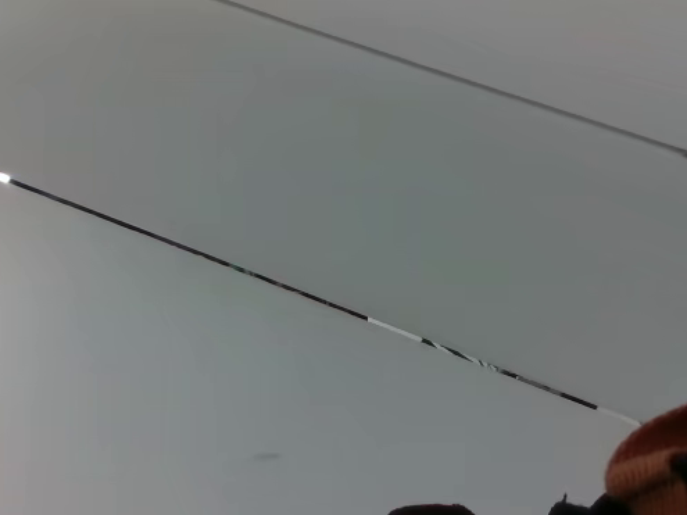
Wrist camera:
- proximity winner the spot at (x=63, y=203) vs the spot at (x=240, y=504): the spot at (x=240, y=504)
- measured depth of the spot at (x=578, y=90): 48.7 centimeters
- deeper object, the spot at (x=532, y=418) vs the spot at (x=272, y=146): the spot at (x=532, y=418)
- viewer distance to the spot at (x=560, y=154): 54.3 centimeters
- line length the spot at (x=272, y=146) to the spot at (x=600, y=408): 43.7 centimeters
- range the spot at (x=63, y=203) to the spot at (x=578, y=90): 63.9 centimeters
